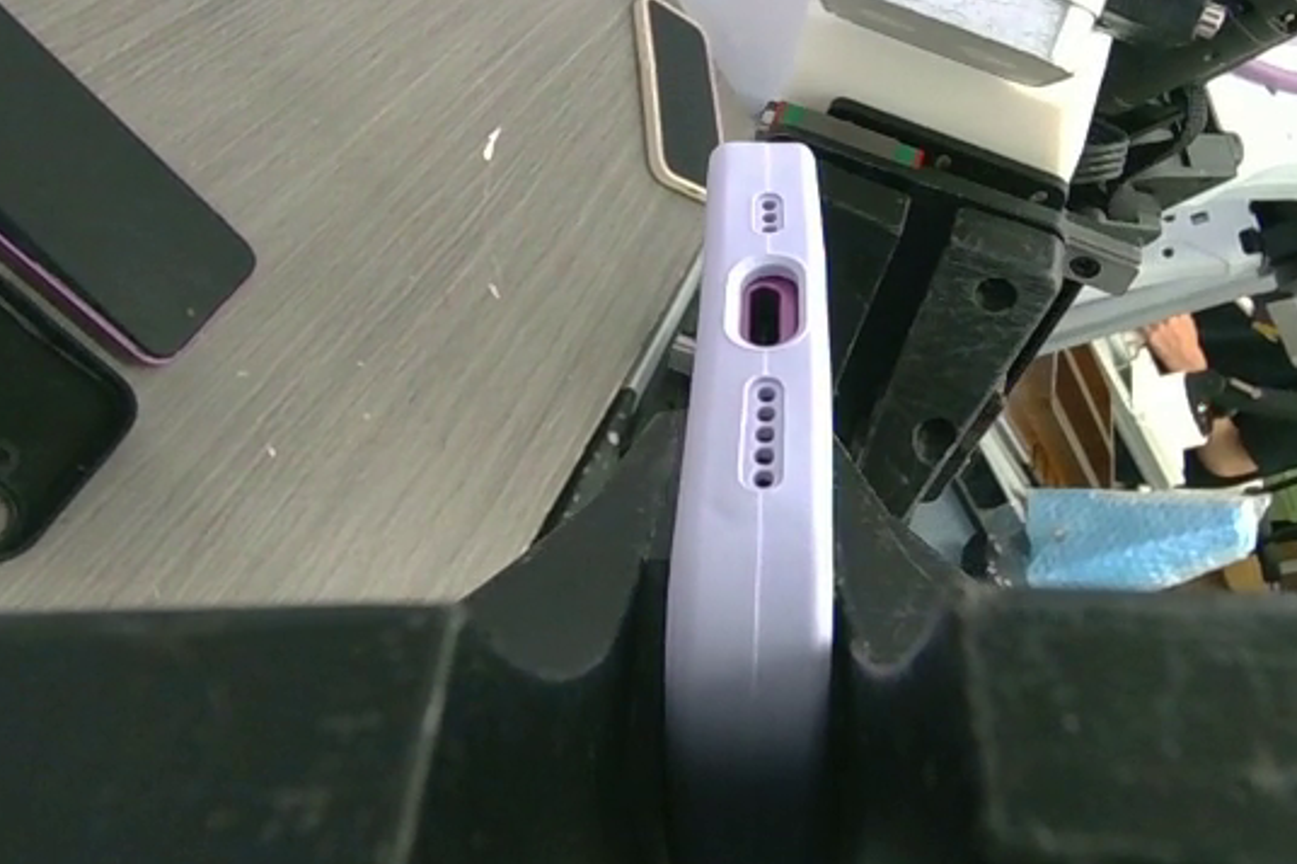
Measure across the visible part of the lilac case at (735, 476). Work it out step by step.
True span ~ 1.3 cm
Edges: (681, 476), (831, 476)
Span in pixels = 831 - 681 = 150 px
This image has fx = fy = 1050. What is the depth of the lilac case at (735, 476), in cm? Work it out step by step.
Depth = focal length * true span / span in pixels = 1050 * 1.3 / 150 = 9.1 cm
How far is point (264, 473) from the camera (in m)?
0.415
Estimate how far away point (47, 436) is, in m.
0.349
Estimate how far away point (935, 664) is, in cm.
4.2
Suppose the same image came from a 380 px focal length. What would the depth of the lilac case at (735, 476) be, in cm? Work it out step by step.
Depth = focal length * true span / span in pixels = 380 * 1.3 / 150 = 3.3 cm
